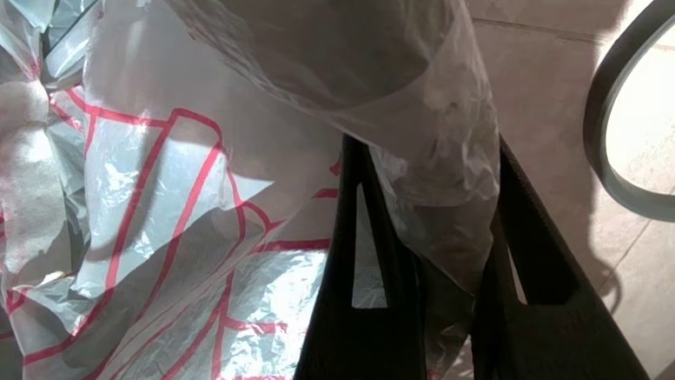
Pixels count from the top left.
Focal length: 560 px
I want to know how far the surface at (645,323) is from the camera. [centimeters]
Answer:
The camera is 62.1 cm from the surface at (645,323).
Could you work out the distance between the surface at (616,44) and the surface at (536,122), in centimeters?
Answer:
Close to 7.9 cm.
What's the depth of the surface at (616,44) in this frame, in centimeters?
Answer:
It's roughly 35.7 cm from the lens.
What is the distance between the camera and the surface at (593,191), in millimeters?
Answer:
The surface at (593,191) sits about 464 mm away.
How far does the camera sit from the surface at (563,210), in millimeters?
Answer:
Around 482 mm.
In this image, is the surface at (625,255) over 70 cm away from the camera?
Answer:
no
